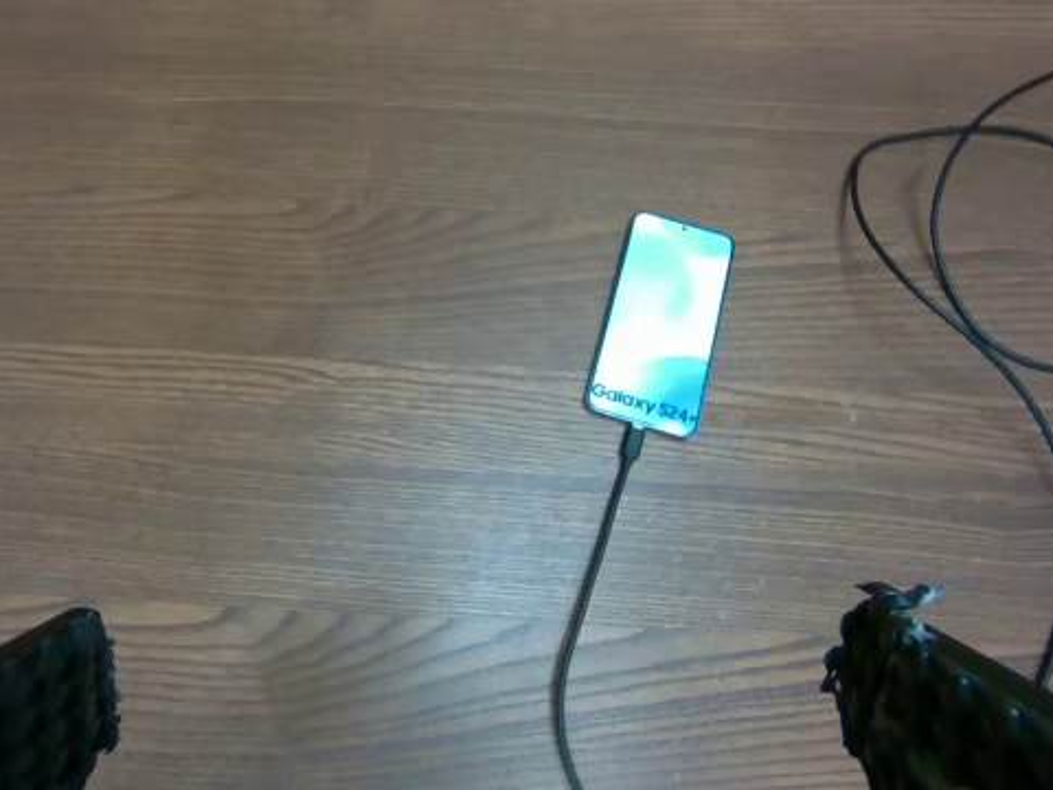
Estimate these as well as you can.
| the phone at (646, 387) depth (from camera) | 47.4cm |
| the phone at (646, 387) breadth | 7.6cm |
